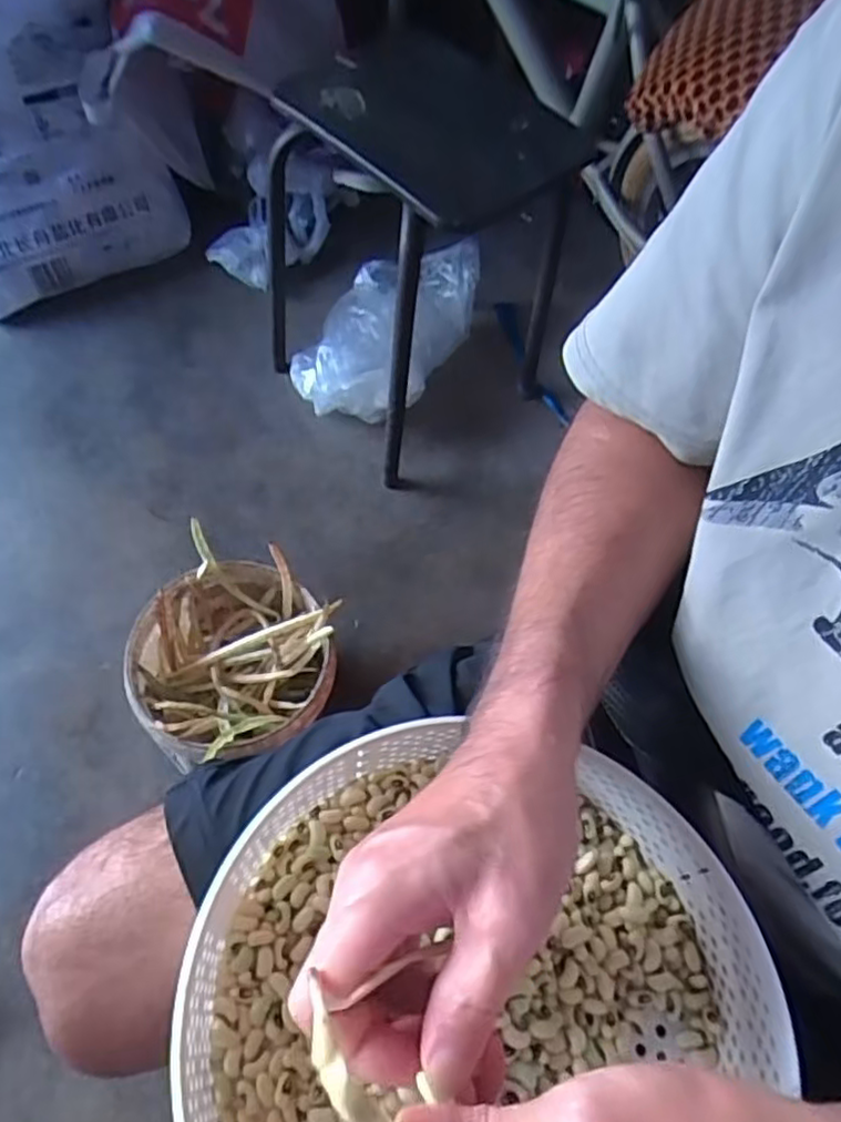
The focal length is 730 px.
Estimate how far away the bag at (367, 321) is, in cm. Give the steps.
Edge pixels: (462, 240), (329, 414)
Physical size ≈ 32.9 cm
Size in the image = sqrt((462 - 329)^2 + (414 - 240)^2) = 219 px
Depth = focal length * physical size / size in the image = 730 * 32.9 / 219 = 109.7 cm
